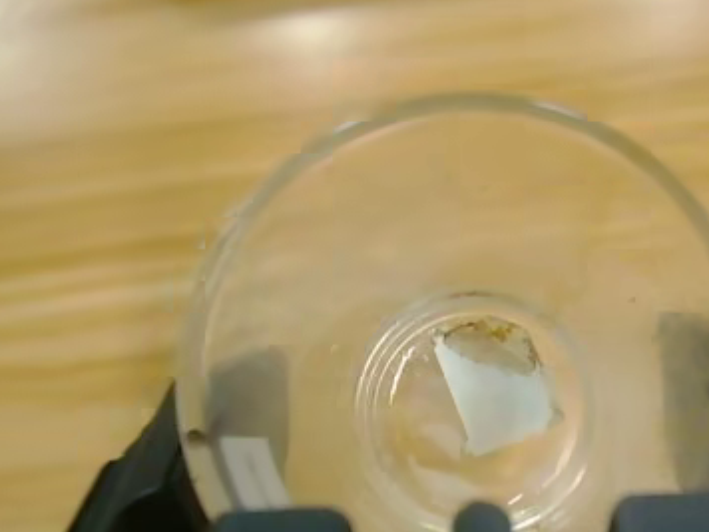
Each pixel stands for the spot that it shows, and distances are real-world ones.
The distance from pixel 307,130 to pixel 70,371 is 120 mm.
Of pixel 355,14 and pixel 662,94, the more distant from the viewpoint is pixel 355,14.
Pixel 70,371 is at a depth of 228 mm.
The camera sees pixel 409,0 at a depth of 244 mm.
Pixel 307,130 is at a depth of 236 mm.
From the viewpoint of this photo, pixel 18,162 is 263 mm away.
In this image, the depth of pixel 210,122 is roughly 248 mm.
